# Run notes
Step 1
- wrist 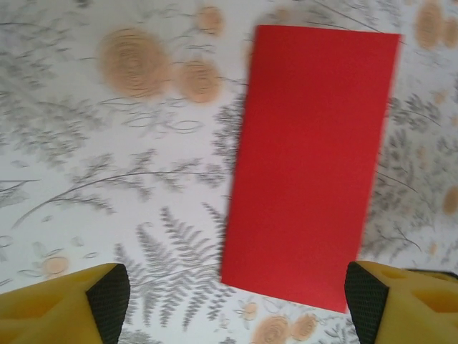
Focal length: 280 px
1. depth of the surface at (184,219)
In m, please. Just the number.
0.198
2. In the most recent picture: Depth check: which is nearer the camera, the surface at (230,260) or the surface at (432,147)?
surface at (230,260)
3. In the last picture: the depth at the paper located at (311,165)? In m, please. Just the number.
0.192
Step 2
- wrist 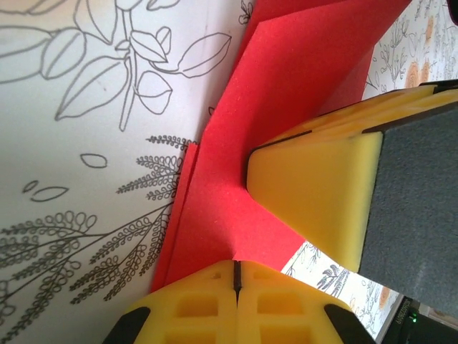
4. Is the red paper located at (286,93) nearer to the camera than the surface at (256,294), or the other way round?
surface at (256,294)
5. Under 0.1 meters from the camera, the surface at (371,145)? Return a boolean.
True
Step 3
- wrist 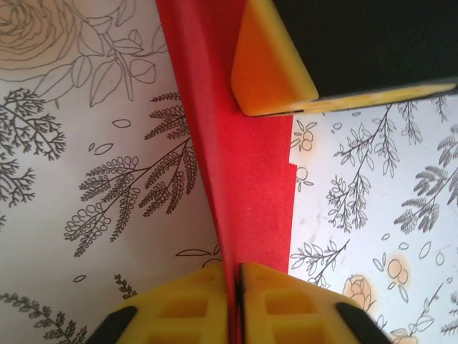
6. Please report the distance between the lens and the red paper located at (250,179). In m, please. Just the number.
0.106
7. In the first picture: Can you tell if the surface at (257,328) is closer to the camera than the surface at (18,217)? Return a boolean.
False
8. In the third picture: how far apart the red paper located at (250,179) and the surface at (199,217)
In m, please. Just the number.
0.024
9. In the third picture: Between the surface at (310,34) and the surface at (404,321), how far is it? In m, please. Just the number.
0.130
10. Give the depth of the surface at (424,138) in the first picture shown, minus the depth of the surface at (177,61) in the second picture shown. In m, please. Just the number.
0.241
